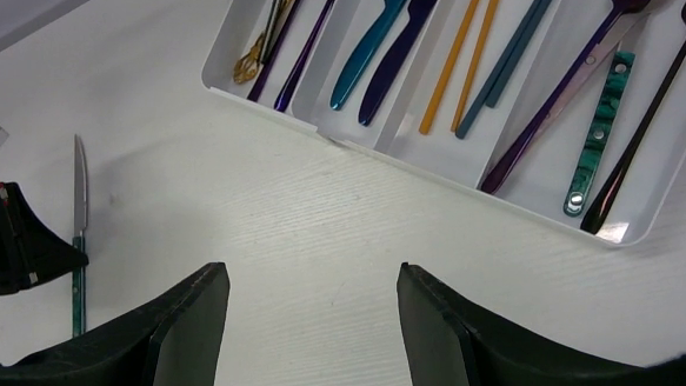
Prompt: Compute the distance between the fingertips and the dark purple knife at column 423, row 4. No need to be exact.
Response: about 31 centimetres

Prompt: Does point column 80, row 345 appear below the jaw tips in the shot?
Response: yes

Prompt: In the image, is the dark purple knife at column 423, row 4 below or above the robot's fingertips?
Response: above

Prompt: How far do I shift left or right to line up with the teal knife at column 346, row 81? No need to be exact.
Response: right by 3 centimetres

